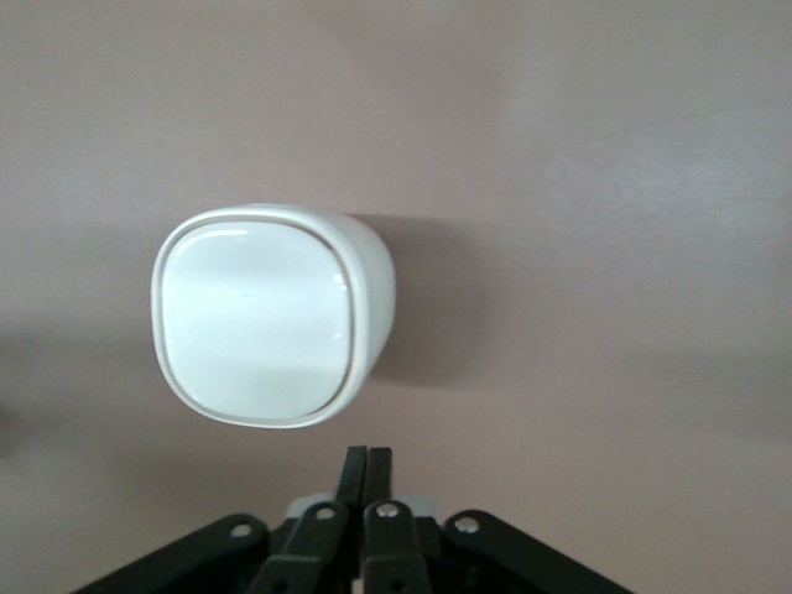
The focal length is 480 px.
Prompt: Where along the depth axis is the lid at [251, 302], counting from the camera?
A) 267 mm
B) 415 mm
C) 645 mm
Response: A

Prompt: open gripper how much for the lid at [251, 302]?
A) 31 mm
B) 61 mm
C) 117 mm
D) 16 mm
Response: C

